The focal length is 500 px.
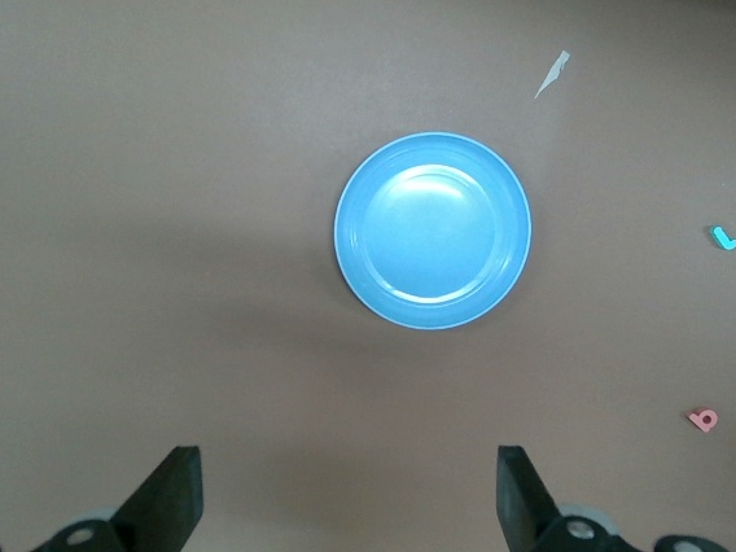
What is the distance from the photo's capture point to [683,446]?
0.584 m

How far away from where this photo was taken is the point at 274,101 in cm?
48.8

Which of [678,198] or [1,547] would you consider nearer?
[678,198]

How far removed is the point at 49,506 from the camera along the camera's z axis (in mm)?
559

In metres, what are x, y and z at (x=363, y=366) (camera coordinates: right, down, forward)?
(-0.005, 0.097, 0.543)

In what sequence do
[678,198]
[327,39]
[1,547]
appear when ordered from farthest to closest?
[1,547], [678,198], [327,39]

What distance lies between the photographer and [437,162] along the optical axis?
50.0 centimetres

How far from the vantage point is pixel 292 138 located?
1.628 ft

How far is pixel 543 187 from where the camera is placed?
0.517 m

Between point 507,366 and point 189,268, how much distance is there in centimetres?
35.4

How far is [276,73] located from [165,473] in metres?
0.430

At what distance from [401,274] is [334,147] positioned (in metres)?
0.145

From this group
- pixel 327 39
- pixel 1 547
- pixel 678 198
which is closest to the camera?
pixel 327 39

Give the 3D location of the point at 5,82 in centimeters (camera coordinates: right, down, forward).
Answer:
(-34.0, -18.2, 47.4)

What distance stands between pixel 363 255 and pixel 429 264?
70 mm

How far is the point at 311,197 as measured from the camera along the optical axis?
0.508 m

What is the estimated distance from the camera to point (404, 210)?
0.510 meters

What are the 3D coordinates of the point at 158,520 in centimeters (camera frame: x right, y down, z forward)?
(-5.1, 6.0, 12.5)

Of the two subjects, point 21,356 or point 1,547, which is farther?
point 1,547

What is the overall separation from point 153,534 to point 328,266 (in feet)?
1.333

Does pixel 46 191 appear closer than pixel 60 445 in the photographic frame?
Yes

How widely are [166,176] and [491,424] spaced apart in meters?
0.435

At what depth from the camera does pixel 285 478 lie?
564 millimetres
